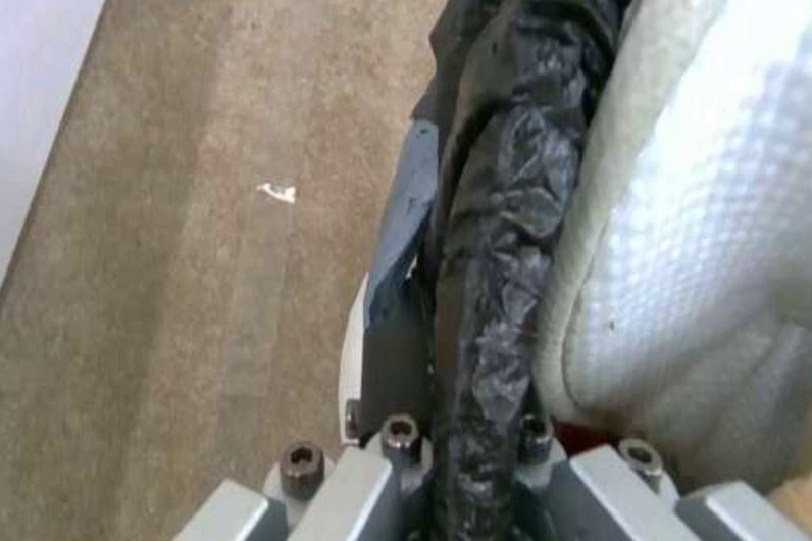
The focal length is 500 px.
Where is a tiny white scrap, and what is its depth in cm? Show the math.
Pixel: (284, 193)
Endpoints: (257, 190), (295, 195)
Size in pixels = sqrt((295 - 257)^2 + (195 - 190)^2) = 38 px
Real size ≈ 4.1 cm
Distance from the camera = focal length * real size / size in pixels = 500 * 4.1 / 38 = 53.9 cm
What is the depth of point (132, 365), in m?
0.462
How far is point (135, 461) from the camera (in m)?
0.437
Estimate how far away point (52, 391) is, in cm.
44.2
